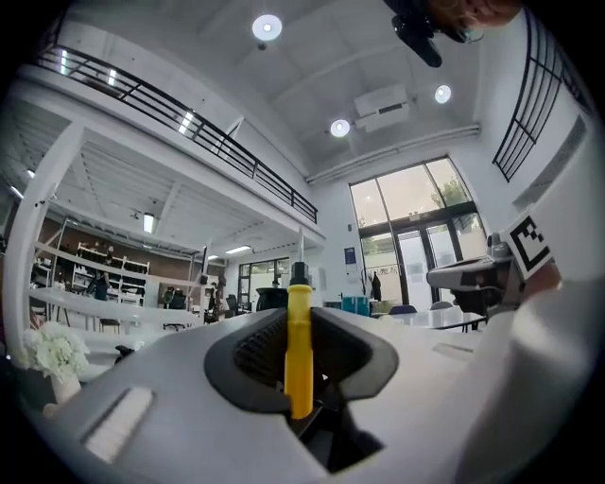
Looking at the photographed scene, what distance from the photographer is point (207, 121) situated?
1.810m

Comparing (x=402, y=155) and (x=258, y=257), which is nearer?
(x=402, y=155)

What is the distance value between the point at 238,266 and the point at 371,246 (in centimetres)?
612.9

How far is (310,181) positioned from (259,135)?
94.98 inches

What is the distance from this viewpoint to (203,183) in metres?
1.596

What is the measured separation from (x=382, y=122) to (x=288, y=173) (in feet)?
10.580

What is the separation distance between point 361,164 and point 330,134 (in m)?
1.544

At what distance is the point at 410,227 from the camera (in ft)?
11.027

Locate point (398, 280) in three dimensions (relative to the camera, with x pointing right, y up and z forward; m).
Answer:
(2.641, -1.077, 3.213)

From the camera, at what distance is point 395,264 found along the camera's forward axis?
336.6 centimetres

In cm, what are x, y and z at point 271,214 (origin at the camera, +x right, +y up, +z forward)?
(-48.8, 47.6, 263.1)

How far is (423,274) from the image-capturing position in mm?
2913

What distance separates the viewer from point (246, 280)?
6.522 meters

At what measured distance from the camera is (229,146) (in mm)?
2232

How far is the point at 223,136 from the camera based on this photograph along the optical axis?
2143mm

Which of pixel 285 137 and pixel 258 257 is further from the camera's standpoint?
pixel 258 257

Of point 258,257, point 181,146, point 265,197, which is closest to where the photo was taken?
point 181,146

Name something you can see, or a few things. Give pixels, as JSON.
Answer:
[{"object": "screwdriver", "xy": [299, 345]}]
